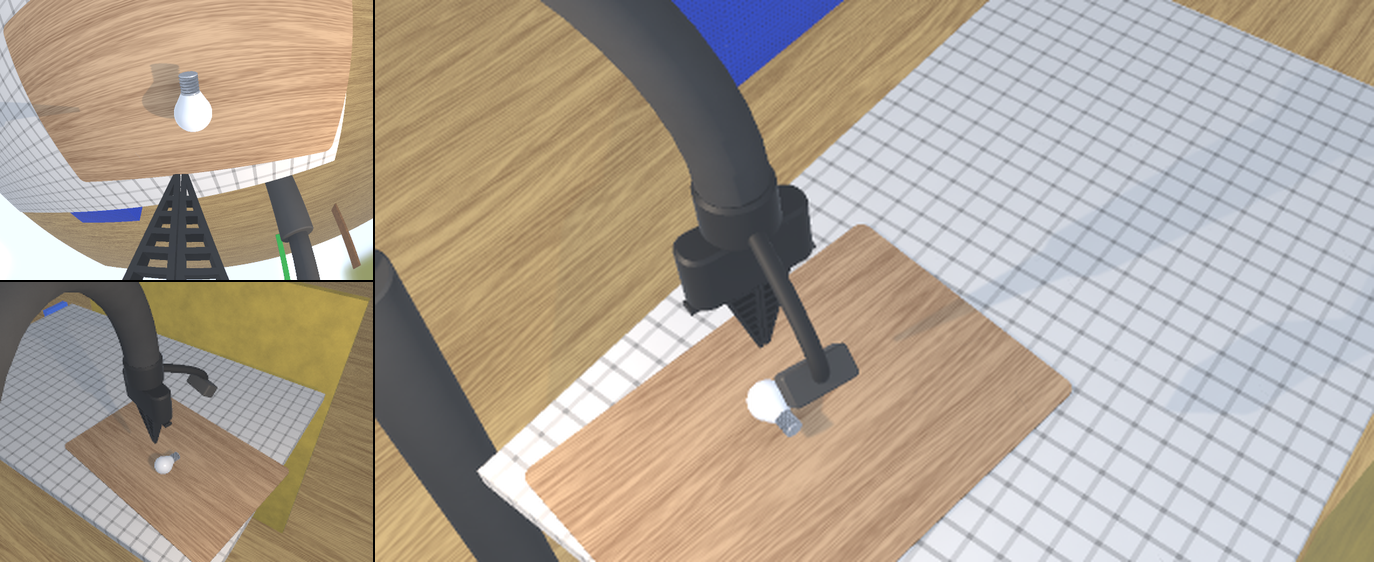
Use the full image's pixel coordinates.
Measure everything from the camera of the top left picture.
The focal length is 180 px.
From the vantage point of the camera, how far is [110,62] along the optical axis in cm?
15.8

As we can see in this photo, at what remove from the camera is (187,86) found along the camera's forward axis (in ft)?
0.482

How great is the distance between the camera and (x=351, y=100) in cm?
99.2

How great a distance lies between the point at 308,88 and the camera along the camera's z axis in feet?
0.532

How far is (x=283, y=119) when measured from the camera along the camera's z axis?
18.8 centimetres

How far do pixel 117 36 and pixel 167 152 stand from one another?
14.4 cm

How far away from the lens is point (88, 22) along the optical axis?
0.433 ft

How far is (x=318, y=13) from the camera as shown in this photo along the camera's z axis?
11.3cm

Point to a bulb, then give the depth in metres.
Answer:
(191, 104), 0.151 metres

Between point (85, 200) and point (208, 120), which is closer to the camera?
point (208, 120)

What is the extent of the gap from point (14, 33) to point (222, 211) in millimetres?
2050

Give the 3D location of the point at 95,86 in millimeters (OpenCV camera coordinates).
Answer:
(-97, -56, 174)

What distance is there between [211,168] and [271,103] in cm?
11.4

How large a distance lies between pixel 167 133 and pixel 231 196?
5.434ft

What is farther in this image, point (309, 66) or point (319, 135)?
point (319, 135)

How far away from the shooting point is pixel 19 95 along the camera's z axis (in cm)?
17.9

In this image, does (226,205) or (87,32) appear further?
(226,205)

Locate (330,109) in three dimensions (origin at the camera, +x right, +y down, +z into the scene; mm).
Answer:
(176, -38, 174)
